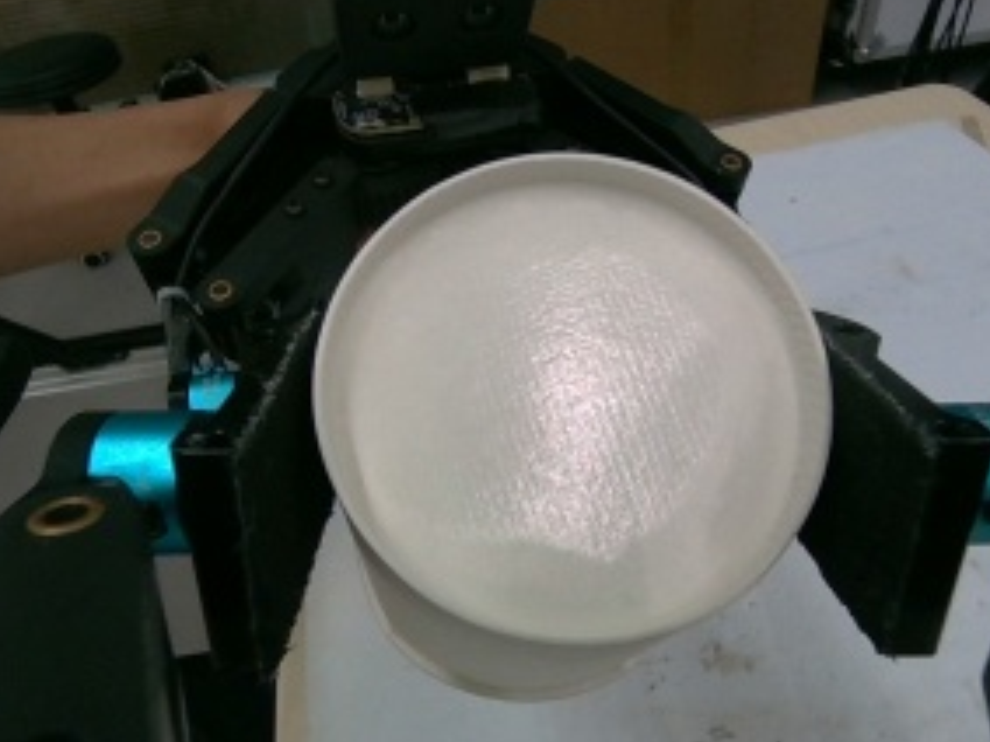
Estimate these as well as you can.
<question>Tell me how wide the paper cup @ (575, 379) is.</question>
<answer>6.1 cm.</answer>
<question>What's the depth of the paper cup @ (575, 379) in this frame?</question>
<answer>9.3 cm.</answer>
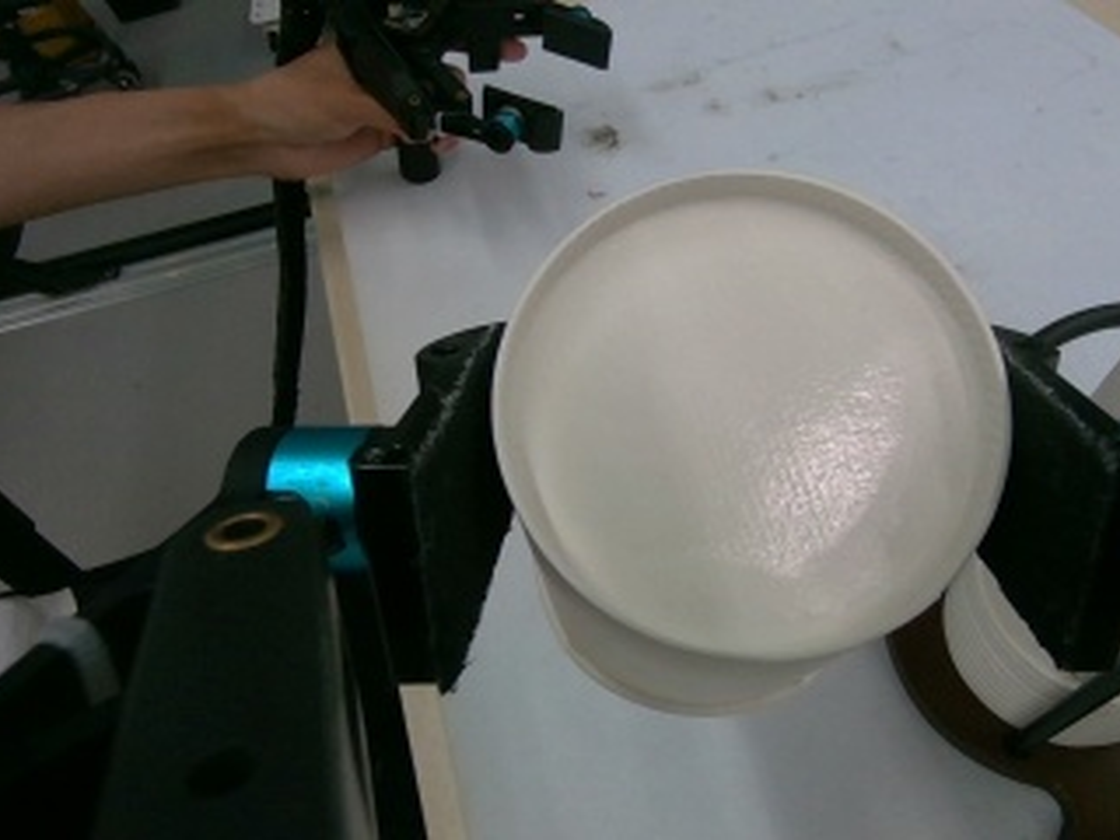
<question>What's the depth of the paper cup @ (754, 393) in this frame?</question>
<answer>9.7 cm.</answer>
